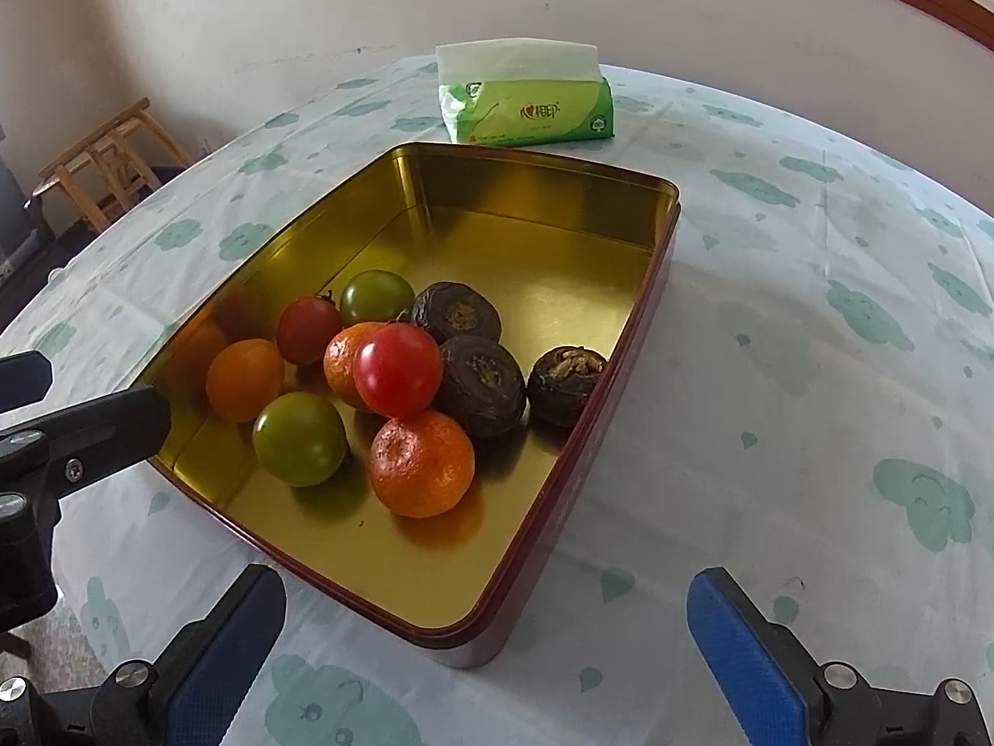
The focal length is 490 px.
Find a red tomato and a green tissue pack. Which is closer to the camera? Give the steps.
Red tomato: at (400, 364), depth ≈ 15.6 cm
Green tissue pack: at (502, 92), depth ≈ 31.8 cm
Depths: 15.6 < 31.8
Closer: red tomato
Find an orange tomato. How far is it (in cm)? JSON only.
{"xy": [243, 378], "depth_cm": 19.5}
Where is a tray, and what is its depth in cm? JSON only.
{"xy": [564, 244], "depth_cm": 26.7}
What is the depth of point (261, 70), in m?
1.11
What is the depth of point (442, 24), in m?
0.77
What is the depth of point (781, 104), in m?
0.55
